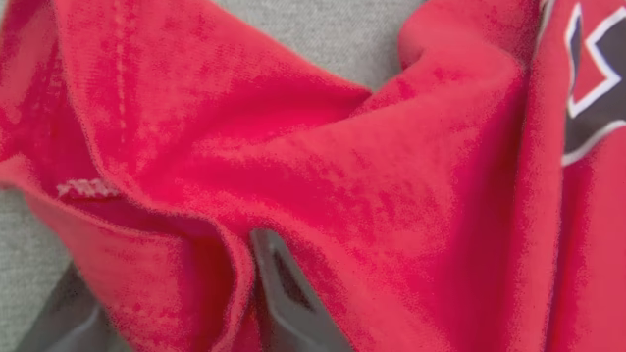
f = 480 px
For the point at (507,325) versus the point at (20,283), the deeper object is the point at (507,325).
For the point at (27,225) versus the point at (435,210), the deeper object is the point at (435,210).
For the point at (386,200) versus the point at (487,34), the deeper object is the point at (487,34).
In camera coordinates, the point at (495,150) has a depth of 13.0 cm.
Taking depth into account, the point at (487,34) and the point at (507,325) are 8.5 cm apart.
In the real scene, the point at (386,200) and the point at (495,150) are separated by 3.4 cm, point to point.
